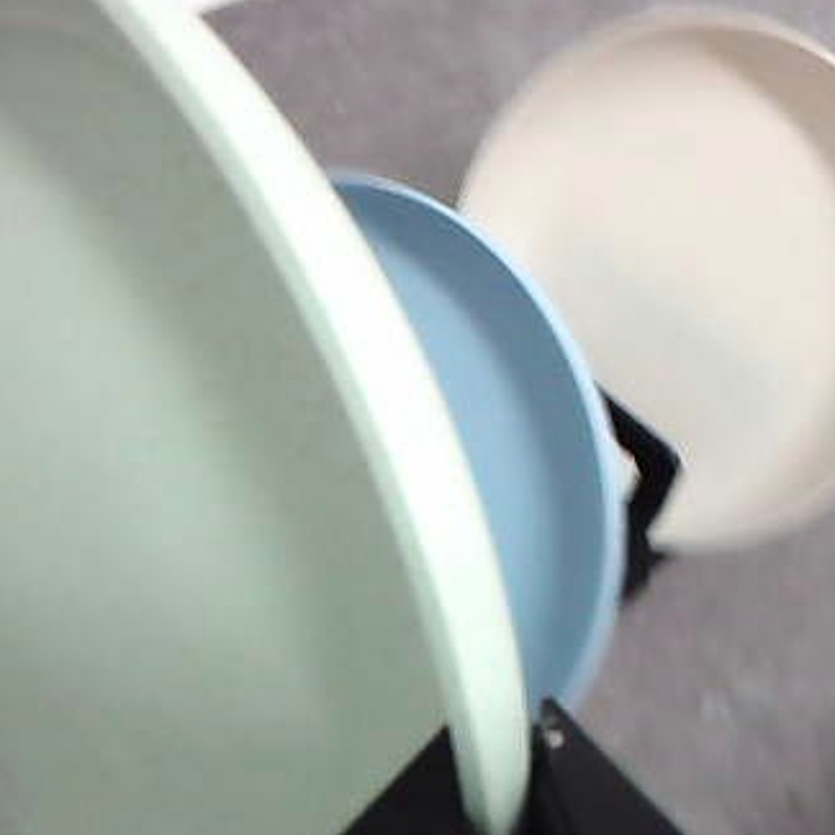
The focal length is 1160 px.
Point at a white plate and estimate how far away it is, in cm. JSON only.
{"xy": [700, 181], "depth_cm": 44.9}
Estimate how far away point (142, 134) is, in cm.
13.0
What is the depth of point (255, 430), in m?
0.140
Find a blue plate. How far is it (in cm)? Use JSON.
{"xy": [504, 360], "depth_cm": 32.9}
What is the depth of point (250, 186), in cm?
8.9
